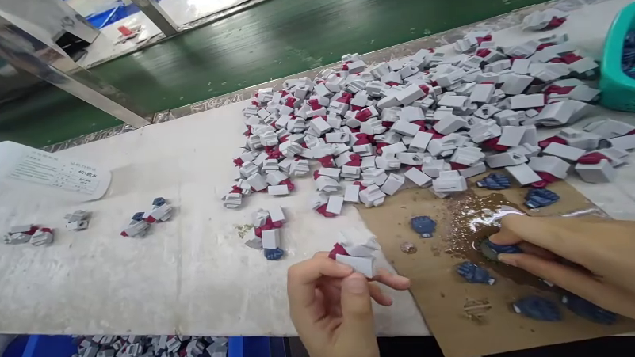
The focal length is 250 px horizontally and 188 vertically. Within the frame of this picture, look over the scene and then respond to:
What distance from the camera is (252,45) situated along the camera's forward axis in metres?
4.039

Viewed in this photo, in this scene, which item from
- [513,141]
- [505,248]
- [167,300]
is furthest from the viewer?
[167,300]

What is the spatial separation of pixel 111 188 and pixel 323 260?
1.335 feet

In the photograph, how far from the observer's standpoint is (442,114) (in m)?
0.275

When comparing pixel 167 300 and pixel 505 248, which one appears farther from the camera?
pixel 167 300

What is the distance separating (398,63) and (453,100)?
0.122 metres

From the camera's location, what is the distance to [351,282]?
17.2cm

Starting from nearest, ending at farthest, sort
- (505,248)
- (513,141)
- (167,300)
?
(505,248) < (513,141) < (167,300)

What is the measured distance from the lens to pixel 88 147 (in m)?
0.446

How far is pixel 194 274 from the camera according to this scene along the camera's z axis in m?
0.290

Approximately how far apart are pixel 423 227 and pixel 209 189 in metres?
0.262

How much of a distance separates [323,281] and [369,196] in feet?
0.363

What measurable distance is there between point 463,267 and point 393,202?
85mm

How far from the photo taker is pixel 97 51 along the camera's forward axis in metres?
0.698

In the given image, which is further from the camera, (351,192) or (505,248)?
(351,192)

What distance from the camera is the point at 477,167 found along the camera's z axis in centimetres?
26.5

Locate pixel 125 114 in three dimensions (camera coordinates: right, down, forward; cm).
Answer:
(-33.6, -14.9, 37.9)

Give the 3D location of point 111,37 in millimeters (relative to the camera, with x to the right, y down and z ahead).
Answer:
(-752, -685, 736)

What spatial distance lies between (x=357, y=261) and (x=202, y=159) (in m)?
0.296

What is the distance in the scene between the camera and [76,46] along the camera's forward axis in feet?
2.555

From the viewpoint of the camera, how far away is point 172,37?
0.596m

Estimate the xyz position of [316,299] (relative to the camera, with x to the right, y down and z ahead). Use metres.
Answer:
(-0.003, 0.105, 0.182)
